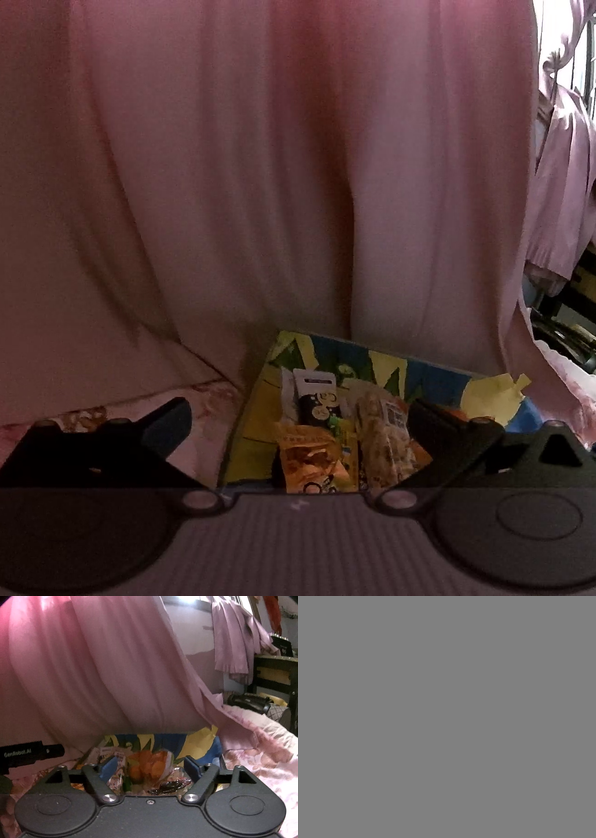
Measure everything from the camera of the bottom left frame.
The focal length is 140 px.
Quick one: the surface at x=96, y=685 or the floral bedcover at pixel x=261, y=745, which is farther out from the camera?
the surface at x=96, y=685
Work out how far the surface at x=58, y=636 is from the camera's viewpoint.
roughly 317 mm
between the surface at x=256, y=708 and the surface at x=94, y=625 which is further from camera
the surface at x=256, y=708
